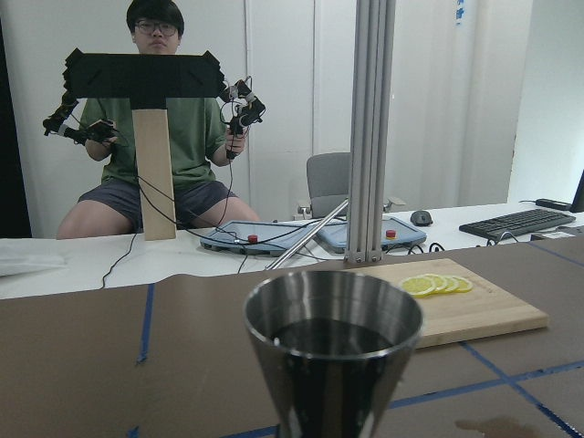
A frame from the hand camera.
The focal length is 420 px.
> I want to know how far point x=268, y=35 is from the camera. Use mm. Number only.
2511
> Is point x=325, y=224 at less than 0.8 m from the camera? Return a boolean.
False
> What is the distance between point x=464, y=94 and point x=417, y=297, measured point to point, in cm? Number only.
233.3
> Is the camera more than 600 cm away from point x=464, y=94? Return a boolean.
False
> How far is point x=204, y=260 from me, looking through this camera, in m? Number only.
1.142
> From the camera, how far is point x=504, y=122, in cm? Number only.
243.1
